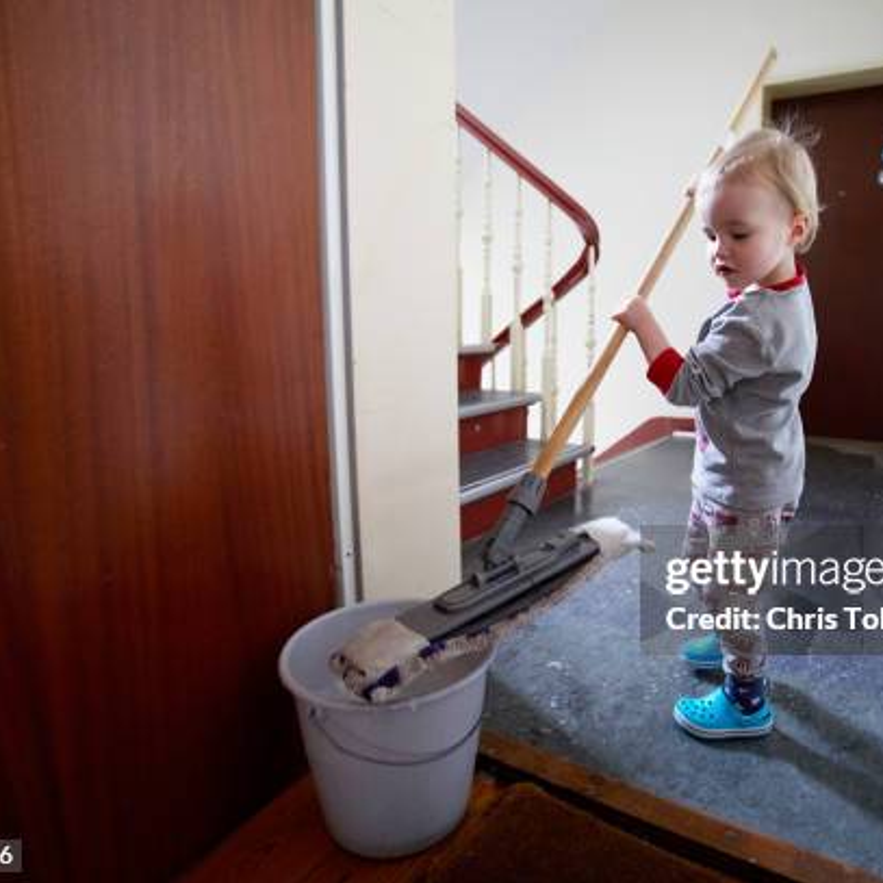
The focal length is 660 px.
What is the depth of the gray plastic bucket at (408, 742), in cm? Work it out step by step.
Opposite edges: (384, 600), (384, 858)
True span ~ 30.2 cm
Span in the image = 858 - 600 = 258 px
Depth = focal length * true span / span in the image = 660 * 30.2 / 258 = 77.3 cm
